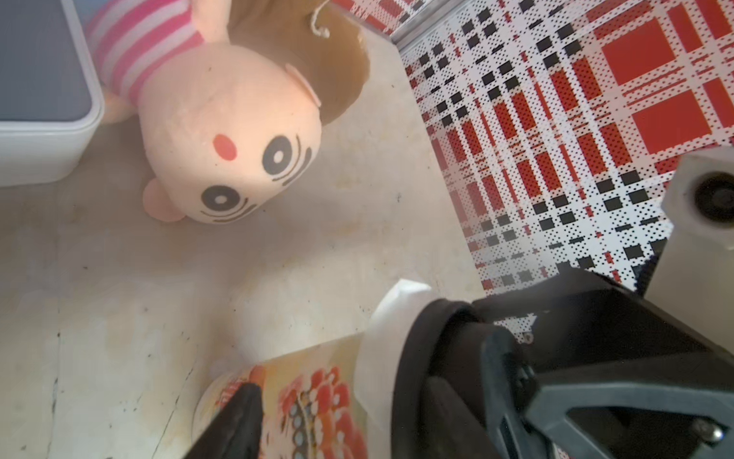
The distance from the camera to the spot at (143, 82) is 17.2 cm.
The spot at (280, 302) is more remote from the camera than the spot at (714, 418) by 15.7 cm.
By my estimate, the spot at (477, 311) is 15.1 cm from the camera.
